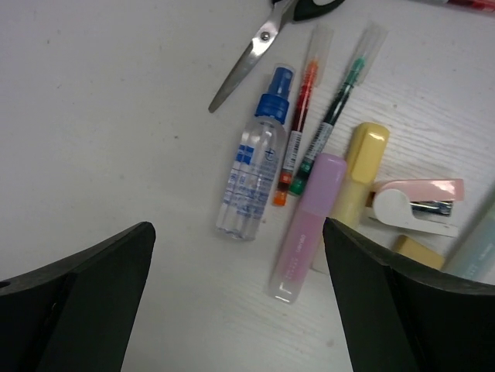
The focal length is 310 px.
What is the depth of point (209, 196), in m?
0.246
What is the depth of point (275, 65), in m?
0.239
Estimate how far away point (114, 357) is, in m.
0.106
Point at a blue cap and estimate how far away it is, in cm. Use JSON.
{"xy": [274, 104], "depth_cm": 21.8}
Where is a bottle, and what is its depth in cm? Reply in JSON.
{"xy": [251, 177], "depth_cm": 21.9}
